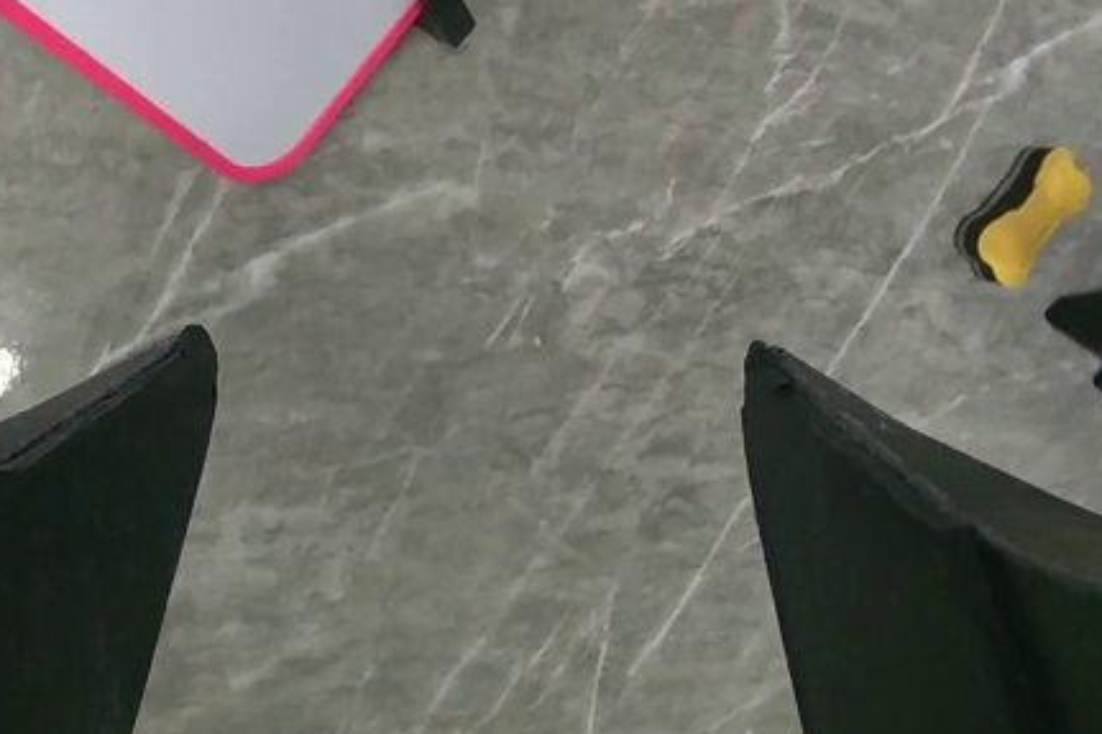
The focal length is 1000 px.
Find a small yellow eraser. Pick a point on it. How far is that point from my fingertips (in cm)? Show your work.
Where the fingertips would meet: pixel (475, 363), depth ≈ 14.9 cm
Small yellow eraser: pixel (1044, 187), depth ≈ 49.6 cm
Forward = object depth − fingertip depth = 49.6 − 14.9 = 34.7 cm
Right of the fingertips ≈ 27.0 cm
Down from the fingertips ≈ -4.6 cm
Total distance = √(forward² + right² + down²) = √(34.7² + 27.0² + (-4.6)²) = 44.2 cm
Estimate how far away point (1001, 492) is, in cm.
9.1
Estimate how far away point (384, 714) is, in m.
0.434
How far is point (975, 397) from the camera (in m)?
0.525
